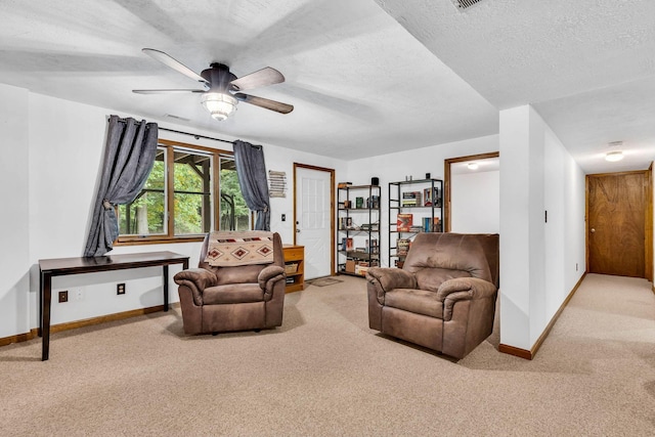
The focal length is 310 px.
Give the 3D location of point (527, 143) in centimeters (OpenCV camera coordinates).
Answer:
(161, -60, 250)

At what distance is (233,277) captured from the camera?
11.2 ft

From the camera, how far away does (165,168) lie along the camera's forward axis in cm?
393

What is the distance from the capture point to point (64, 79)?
272 centimetres

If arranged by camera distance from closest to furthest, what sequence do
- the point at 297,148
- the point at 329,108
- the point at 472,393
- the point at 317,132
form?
the point at 472,393 < the point at 329,108 < the point at 317,132 < the point at 297,148

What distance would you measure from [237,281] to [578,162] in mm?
5453

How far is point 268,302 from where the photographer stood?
3.05 meters

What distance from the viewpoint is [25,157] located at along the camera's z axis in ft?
9.60

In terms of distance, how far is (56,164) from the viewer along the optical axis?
315cm

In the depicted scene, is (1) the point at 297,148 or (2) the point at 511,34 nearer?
(2) the point at 511,34

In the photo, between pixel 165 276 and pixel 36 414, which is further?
pixel 165 276

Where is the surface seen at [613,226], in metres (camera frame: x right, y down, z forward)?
(5.57, 0.16, 6.05)

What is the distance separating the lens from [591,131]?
3.30 m

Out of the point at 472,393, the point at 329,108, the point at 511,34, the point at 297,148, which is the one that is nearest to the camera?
the point at 511,34

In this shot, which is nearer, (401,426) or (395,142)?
(401,426)

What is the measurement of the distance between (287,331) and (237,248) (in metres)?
1.12

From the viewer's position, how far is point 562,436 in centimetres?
161

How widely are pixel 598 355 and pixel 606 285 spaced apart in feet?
11.9

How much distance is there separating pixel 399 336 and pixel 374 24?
2.41 m

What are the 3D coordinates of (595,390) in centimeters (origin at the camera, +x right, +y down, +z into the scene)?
(175, 113, 204)

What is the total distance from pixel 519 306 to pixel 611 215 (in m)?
5.32

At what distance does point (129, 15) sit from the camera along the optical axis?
1.84 metres

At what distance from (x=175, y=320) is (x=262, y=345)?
1.29 meters
